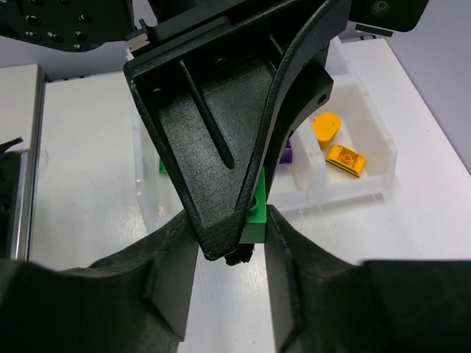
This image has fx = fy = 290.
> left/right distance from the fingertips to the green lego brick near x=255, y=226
Right 0.5 inches.
